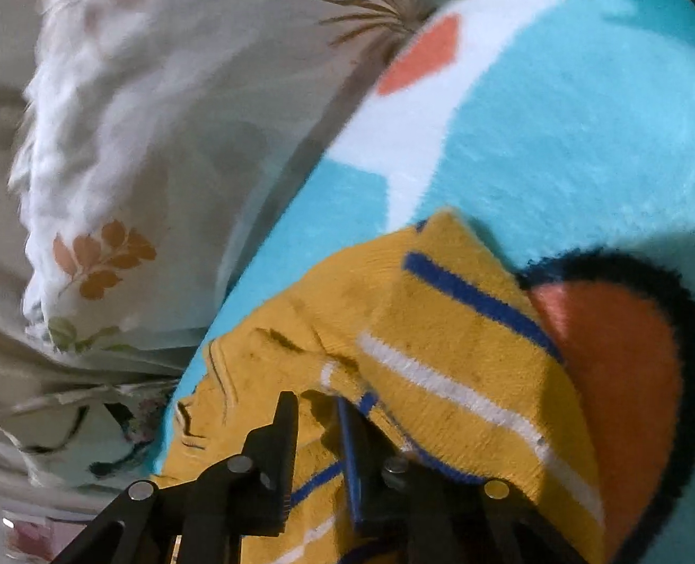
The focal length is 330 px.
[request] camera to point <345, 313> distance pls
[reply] 5 inches.
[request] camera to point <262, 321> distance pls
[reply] 6 inches.
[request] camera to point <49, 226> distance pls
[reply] 6 inches.
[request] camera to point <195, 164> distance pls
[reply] 6 inches.
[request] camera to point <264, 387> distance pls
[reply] 6 inches.
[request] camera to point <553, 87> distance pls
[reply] 3 inches.
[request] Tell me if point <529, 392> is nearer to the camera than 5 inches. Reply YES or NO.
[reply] YES.
